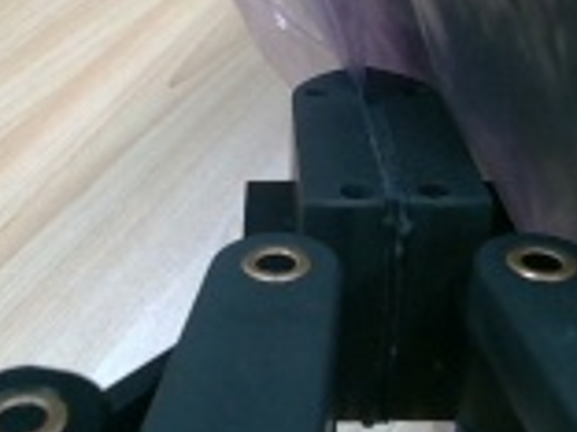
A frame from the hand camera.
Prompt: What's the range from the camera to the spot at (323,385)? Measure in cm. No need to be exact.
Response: Close to 6 cm.

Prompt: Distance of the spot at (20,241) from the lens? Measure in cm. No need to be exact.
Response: Looks like 28 cm.

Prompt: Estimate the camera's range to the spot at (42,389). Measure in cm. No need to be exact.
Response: Somewhere near 6 cm.

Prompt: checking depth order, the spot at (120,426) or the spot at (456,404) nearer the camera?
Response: Going with the spot at (120,426).

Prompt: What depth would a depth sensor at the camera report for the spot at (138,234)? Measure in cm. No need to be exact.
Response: Maybe 27 cm.

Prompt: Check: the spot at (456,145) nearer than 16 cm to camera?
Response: Yep

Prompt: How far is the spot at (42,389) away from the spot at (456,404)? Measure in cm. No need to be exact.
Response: It's about 5 cm.

